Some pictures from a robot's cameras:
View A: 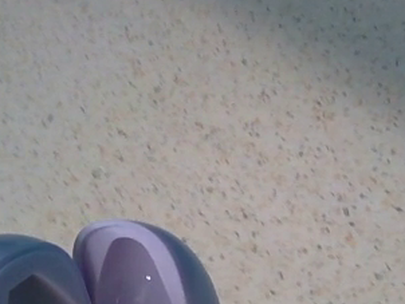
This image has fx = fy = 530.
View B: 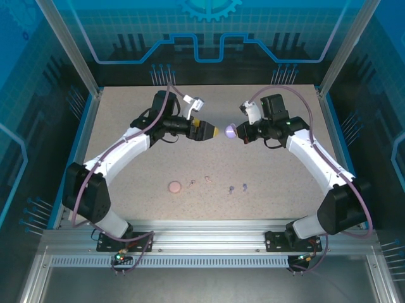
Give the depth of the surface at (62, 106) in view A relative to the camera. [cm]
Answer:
~39.0 centimeters
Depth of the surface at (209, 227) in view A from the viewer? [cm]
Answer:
~32.0 centimeters
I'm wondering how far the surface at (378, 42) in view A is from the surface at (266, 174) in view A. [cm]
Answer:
~10.8 centimeters
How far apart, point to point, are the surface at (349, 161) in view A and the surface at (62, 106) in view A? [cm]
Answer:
~21.0 centimeters
